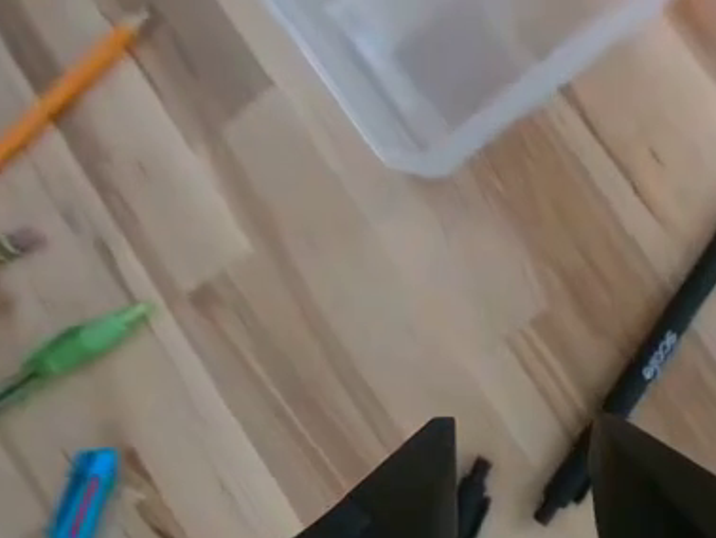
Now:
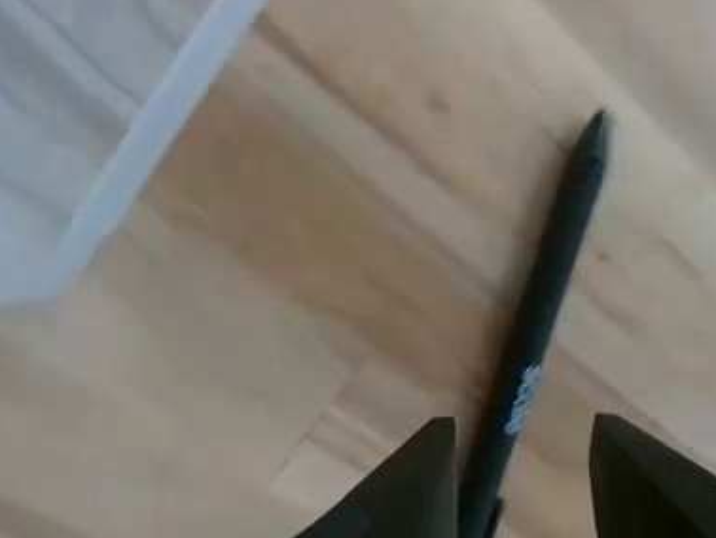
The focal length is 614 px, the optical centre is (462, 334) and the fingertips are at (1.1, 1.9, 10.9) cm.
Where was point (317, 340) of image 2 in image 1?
[534, 278]
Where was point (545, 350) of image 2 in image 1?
[684, 330]
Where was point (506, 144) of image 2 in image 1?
[693, 188]
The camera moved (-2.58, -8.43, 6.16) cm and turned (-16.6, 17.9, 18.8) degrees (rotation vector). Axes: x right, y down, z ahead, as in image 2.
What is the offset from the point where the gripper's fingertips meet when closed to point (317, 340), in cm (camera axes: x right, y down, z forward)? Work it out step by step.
Same point in image 1: (534, 278)
Lens distortion: small
With the camera's turn undone = (534, 278) rotated by (16.6, -17.9, -18.8) degrees = (285, 98)
Disparity in y = 98 − 340 = -242 px
Pixels from centre = 98 − 334 = -236 px
Depth = (focal length × move down − pixels from centre × move ahead) ÷ disparity = (614 × (-8.43) − (-236) × 6.16) ÷ (-242) = (-5176.02 − (-1453.76)) ÷ (-242) = -3722.26 ÷ (-242) = 15.4 cm
Right of the camera = (x − centre x) × depth ÷ focal length = (317 − 462) × 15.4 ÷ 614 = -3.6 cm
Down from the camera = (y − centre y) × depth ÷ focal length = (340 − 334) × 15.4 ÷ 614 = 0.2 cm
Offset = (right, down, depth) − fingertips = (-3.6, 0.2, 15.4) − (1.1, 1.9, 10.9) = (-4.7, -1.7, 4.5) cm
Would closing now pinch that exact spot? no
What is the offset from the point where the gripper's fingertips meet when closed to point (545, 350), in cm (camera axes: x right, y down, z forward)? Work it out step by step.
Same point in image 1: (684, 330)
Lens distortion: small
With the camera's turn undone = (684, 330) rotated by (16.6, -17.9, -18.8) degrees = (449, 112)
Disparity in y = 112 − 350 = -238 px
Pixels from centre = 112 − 334 = -222 px
Depth = (focal length × move down − pixels from centre × move ahead) ÷ disparity = (614 × (-8.43) − (-222) × 6.16) ÷ (-238) = (-5176.02 − (-1367.52)) ÷ (-238) = -3808.5 ÷ (-238) = 16.0 cm
Right of the camera = (x − centre x) × depth ÷ focal length = (545 − 462) × 16.0 ÷ 614 = 2.2 cm
Down from the camera = (y − centre y) × depth ÷ focal length = (350 − 334) × 16.0 ÷ 614 = 0.4 cm
Offset = (right, down, depth) − fingertips = (2.2, 0.4, 16.0) − (1.1, 1.9, 10.9) = (1.1, -1.5, 5.1) cm
Would closing now pinch that exact spot? no
